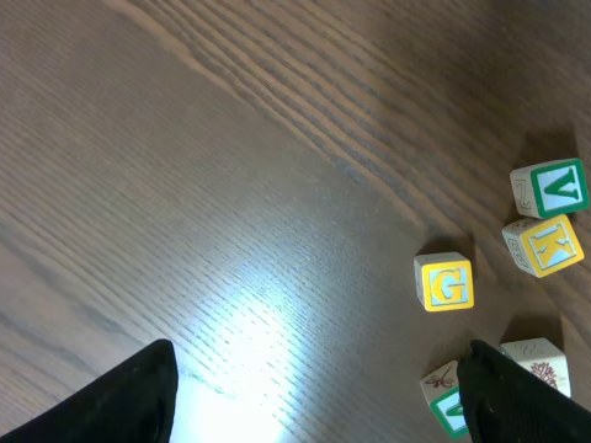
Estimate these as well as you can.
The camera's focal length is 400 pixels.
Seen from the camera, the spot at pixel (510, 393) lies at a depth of 70 mm.
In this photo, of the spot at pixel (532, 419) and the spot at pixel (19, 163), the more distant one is the spot at pixel (19, 163).
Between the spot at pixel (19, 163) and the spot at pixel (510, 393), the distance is 344 mm.
